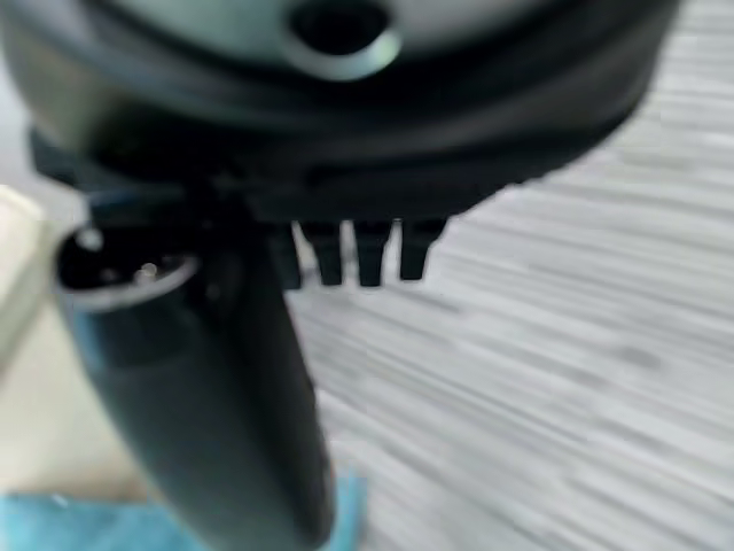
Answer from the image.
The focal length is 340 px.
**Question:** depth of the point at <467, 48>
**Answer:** about 4.5 centimetres

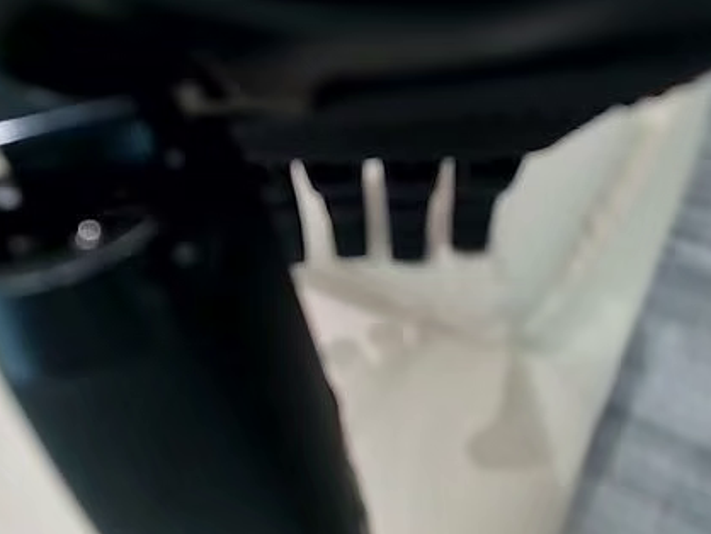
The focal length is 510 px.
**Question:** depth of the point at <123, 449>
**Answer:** about 7.0 centimetres

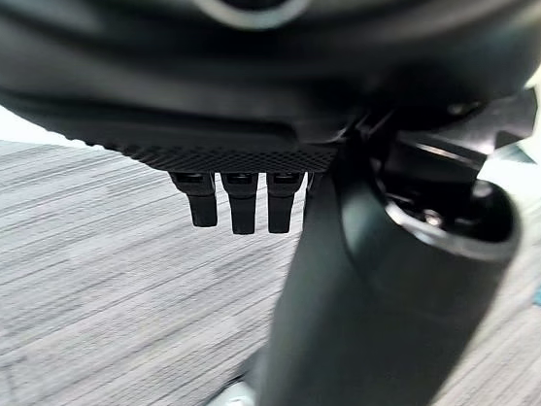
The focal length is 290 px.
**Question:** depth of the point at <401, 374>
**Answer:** about 7.1 centimetres

